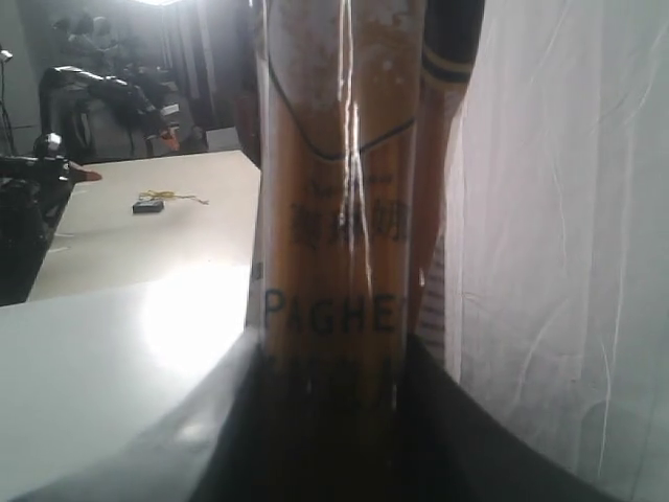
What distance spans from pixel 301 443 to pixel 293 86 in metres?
0.073

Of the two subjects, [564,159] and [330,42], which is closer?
[330,42]

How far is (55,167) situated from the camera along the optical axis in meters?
1.576

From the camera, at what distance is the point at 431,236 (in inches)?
4.28

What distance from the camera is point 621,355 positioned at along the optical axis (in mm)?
583

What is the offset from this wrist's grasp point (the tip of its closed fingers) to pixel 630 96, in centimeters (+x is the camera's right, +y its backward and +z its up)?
(29.4, -39.4, 16.3)

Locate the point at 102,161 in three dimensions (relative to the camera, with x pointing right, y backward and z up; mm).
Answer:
(-1150, -2587, 338)

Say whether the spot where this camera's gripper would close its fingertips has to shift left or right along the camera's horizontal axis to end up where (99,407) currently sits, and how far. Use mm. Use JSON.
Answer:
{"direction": "left", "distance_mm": 339}

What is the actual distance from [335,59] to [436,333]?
60mm

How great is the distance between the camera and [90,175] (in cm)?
177.2

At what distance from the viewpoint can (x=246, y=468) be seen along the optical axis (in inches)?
3.14

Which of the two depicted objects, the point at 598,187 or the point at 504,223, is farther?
the point at 504,223

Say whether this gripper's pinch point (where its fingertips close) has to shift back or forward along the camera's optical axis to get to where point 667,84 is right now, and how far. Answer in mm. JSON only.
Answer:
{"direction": "forward", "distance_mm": 356}

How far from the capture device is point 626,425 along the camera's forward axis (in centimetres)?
59.5

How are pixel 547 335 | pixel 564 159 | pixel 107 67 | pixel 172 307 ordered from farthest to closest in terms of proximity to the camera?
pixel 107 67, pixel 172 307, pixel 547 335, pixel 564 159

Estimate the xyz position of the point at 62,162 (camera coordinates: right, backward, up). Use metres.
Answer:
(-0.837, -1.603, 0.206)

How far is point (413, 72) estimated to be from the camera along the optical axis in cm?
10.5

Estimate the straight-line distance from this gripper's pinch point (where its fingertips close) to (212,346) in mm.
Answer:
812

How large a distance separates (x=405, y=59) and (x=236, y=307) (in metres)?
0.944

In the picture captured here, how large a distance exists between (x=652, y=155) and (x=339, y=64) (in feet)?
1.652

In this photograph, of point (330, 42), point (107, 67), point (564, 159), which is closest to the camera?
point (330, 42)

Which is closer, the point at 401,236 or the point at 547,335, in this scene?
the point at 401,236

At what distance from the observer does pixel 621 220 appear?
55.0 cm

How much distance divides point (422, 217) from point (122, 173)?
2.132 meters

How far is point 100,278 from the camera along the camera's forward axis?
115.3cm

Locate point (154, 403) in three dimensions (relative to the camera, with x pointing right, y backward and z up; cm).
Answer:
(-26.2, -75.7, -25.3)

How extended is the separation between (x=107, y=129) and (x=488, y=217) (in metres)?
2.329
